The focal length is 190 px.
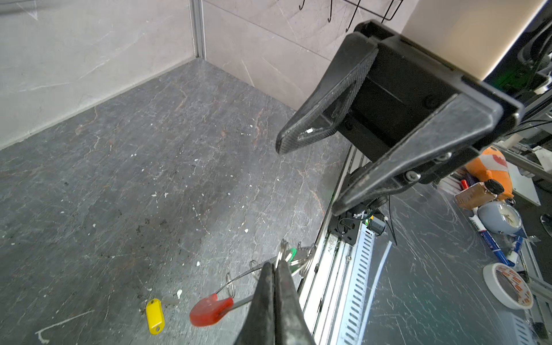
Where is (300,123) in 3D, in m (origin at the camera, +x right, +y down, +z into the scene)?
(0.013, -0.020, 0.101)

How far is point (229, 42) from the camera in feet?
2.522

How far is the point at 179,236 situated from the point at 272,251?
0.653 feet

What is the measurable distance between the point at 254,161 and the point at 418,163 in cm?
48.8

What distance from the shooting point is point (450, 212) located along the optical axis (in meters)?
0.593

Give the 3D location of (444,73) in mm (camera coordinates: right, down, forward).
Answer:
(88, -43, 100)

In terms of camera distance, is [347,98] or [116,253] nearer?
[347,98]

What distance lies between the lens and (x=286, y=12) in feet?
2.008

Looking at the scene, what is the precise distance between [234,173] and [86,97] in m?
0.474

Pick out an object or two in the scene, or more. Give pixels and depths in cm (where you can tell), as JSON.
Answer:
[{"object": "keyring", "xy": [210, 308]}, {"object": "dark grey marbled tabletop", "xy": [119, 194], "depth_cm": 42.9}]

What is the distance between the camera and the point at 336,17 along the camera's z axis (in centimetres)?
55.5

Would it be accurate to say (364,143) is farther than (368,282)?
No

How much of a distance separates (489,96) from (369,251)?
453 millimetres

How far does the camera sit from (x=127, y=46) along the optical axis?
0.588 meters

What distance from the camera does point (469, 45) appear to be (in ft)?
0.326

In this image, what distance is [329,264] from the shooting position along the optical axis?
43.5 cm

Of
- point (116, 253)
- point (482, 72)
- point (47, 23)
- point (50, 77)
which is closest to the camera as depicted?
point (482, 72)

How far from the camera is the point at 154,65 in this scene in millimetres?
689
